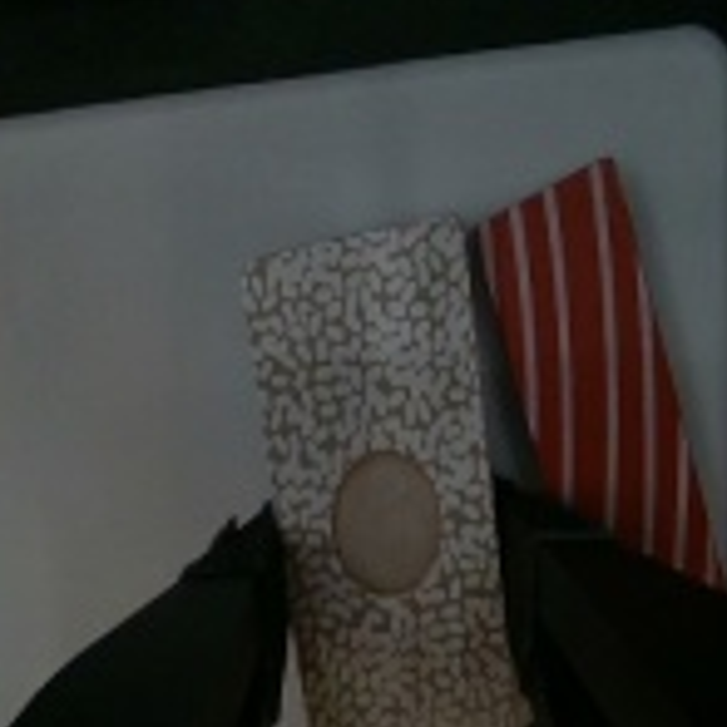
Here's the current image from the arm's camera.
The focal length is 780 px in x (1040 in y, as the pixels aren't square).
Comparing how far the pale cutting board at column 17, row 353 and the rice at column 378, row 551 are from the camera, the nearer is the rice.
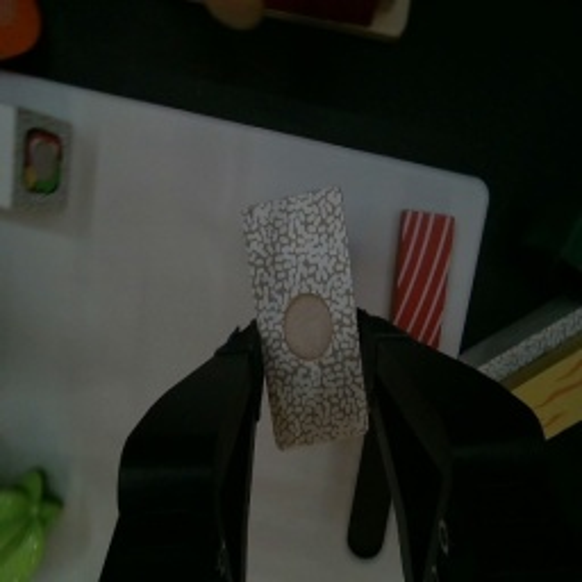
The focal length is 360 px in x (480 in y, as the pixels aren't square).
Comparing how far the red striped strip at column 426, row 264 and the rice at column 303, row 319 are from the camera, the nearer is the rice.
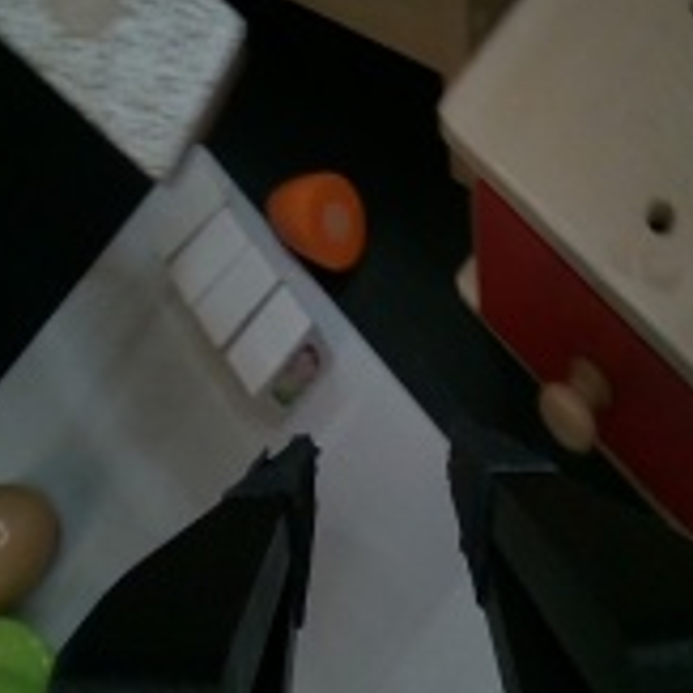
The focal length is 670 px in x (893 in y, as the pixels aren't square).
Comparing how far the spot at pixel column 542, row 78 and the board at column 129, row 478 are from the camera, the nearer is the spot at pixel column 542, row 78.
